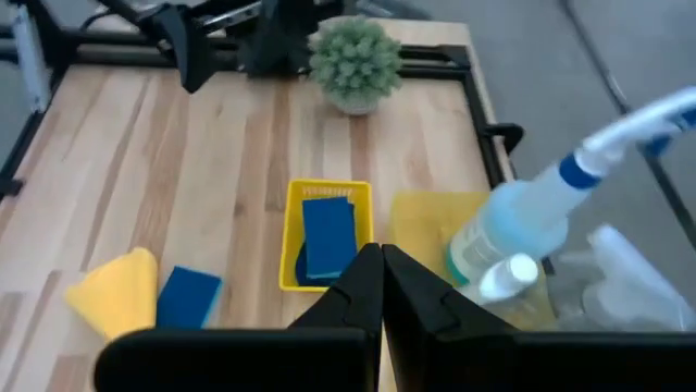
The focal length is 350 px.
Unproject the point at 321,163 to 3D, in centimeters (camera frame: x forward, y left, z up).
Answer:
(57.5, 4.1, 5.5)

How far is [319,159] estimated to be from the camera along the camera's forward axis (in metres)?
0.579

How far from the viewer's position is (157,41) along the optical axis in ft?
1.092

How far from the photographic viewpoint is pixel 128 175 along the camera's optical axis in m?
0.534

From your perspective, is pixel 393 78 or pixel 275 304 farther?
pixel 393 78

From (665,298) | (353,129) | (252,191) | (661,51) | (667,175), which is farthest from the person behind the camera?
(661,51)

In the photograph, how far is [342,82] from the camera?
0.535 meters

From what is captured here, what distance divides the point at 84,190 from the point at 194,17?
0.356 metres

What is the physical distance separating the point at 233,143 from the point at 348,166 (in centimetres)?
19.3

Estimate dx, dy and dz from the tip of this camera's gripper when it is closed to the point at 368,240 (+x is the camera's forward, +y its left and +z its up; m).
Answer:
(0.353, -0.017, -0.036)

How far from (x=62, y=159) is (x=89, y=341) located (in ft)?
0.949

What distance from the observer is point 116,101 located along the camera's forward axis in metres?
0.602

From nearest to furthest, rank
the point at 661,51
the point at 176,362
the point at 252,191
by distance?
the point at 176,362, the point at 252,191, the point at 661,51

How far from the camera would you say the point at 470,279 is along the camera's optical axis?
462 mm

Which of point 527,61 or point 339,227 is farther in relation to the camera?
point 527,61

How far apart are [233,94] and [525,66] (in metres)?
2.052

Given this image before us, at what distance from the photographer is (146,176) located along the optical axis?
21.09 inches

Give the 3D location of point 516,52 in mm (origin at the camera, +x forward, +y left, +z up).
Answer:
(2159, -1040, 891)

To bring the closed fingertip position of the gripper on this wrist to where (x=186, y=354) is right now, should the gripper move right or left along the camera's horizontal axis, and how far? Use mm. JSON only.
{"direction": "left", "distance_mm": 27}

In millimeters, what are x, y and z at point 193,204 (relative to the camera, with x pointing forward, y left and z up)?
(521, 227, -9)

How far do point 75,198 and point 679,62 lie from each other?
327.9 cm

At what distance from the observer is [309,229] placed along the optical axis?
1.510 feet

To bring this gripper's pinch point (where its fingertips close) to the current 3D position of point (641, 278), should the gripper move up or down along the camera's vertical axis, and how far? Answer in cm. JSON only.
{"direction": "down", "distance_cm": 3.8}

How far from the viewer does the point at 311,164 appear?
0.573 metres

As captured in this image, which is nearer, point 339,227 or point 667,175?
point 339,227

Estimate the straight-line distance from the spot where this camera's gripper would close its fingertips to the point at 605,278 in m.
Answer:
0.251

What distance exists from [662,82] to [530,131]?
3.728ft
